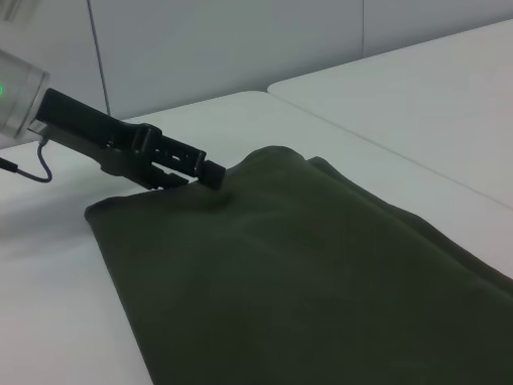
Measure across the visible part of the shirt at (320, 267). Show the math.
Actual size ≈ 26.8 cm
Endpoints: (107, 267), (491, 267)
Size in pixels = 491 - 107 = 384 px
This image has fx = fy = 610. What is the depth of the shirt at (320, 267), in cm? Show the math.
Distance = focal length * actual size / size in pixels = 610 * 26.8 / 384 = 42.6 cm
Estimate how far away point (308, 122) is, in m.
0.690
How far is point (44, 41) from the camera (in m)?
0.697
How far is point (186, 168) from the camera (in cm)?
51.5
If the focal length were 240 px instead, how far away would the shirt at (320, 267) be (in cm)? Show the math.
Distance = focal length * actual size / size in pixels = 240 * 26.8 / 384 = 16.8 cm
